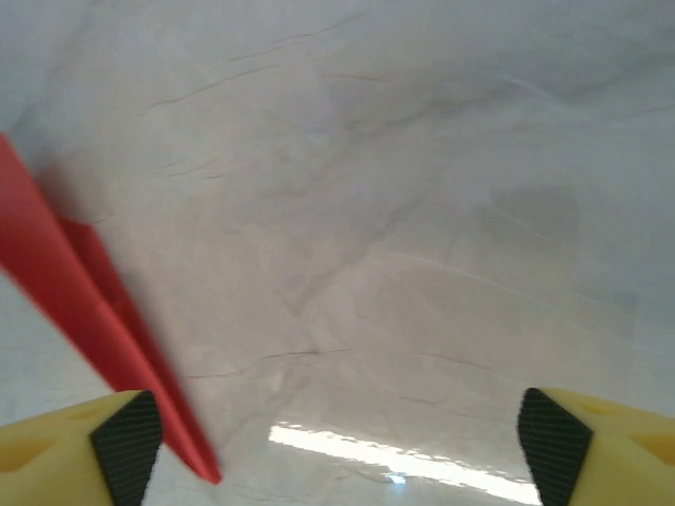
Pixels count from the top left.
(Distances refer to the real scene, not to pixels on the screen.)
From point column 42, row 208 to point column 618, row 382 it is 243 millimeters.
From point column 149, row 182 to point column 109, row 374 it is 95 millimeters.
From point column 624, row 135 to point column 516, row 23 it is 45 millimeters.
